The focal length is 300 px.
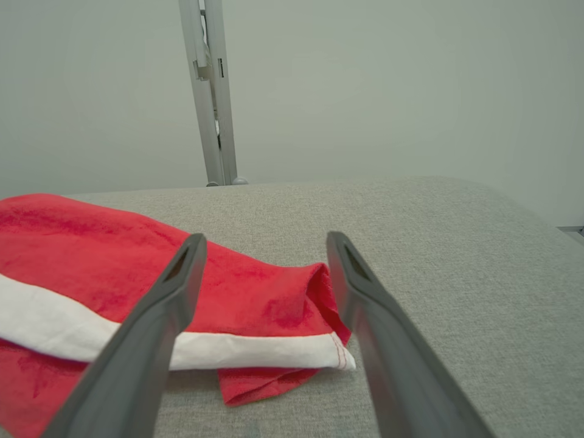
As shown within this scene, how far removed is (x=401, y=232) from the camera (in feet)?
1.059

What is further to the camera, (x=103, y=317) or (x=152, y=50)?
(x=152, y=50)

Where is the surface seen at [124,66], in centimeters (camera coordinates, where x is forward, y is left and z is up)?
(56.2, 33.6, 30.9)

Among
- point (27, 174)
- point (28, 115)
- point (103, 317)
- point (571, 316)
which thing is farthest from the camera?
point (27, 174)

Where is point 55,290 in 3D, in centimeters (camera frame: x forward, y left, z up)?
(15.6, 13.6, -4.1)

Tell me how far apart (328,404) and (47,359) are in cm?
15.7

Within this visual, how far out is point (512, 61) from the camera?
63.3 cm

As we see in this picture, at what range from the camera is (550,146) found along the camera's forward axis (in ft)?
2.414

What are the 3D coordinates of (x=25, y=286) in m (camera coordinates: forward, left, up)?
(0.153, 0.153, -0.039)

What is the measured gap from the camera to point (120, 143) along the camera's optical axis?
2.101ft

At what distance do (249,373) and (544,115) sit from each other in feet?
2.735

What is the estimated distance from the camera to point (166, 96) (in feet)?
1.975

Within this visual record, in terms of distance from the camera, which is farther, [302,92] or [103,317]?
[302,92]

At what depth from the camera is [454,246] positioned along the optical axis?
12.10 inches

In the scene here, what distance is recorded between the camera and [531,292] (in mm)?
260

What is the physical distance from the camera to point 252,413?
0.168 m

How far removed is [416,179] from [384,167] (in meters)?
0.285

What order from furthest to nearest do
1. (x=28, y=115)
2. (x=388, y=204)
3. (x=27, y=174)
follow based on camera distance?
1. (x=27, y=174)
2. (x=28, y=115)
3. (x=388, y=204)

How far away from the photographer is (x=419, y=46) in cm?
60.9

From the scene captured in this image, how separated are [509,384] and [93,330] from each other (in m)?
0.244

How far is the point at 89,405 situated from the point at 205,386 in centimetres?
14.5

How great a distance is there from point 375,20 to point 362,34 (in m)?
0.032

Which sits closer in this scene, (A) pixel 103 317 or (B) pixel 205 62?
(A) pixel 103 317
